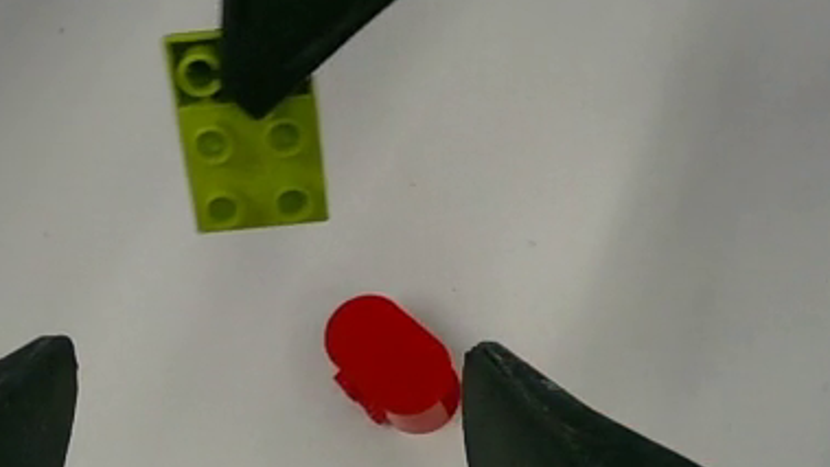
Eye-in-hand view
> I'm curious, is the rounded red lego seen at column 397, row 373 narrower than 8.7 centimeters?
Yes.
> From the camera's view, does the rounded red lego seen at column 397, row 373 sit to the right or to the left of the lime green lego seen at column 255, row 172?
Right.
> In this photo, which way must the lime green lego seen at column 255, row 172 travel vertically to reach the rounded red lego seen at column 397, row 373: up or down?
Down.
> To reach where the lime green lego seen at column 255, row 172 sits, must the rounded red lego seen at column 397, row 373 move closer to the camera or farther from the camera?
Closer.
